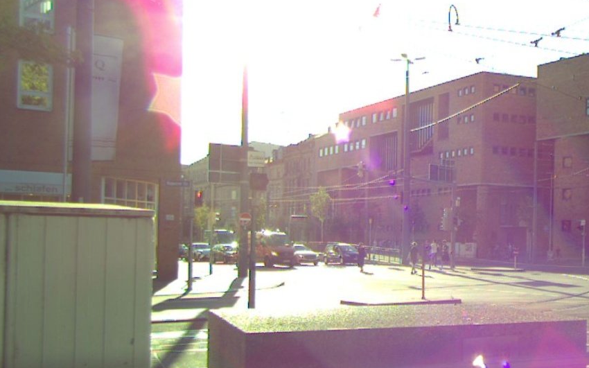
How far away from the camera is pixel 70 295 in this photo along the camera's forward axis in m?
15.0

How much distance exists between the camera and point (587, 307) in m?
14.8

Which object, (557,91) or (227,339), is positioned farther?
(557,91)

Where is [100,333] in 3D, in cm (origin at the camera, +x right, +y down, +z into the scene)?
(-301, 228, 1140)

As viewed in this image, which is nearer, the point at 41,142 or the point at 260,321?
the point at 260,321

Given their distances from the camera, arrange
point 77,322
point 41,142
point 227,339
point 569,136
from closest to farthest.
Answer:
point 227,339 → point 77,322 → point 41,142 → point 569,136

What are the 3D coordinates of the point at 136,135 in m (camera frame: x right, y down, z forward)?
(-5.95, -1.75, 28.36)

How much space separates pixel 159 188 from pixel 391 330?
18676 mm

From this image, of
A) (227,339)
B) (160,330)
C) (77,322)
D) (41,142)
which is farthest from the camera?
(41,142)

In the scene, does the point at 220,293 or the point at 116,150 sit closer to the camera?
the point at 220,293

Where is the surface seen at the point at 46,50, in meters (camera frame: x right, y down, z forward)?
(-4.49, -2.34, 13.93)

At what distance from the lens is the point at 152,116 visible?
93.8 ft

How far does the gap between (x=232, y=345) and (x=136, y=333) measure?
2176 mm

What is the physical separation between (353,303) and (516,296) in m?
5.27

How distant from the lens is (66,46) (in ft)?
48.8

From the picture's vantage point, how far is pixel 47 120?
27.5 m

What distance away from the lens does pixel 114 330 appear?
11.7 m

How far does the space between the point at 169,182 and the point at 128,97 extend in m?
3.48

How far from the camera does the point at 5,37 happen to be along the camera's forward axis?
14.2 metres

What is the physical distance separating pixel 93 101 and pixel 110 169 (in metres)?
5.19

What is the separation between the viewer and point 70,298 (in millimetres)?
14938

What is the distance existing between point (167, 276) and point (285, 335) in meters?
16.5

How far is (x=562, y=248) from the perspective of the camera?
6946cm
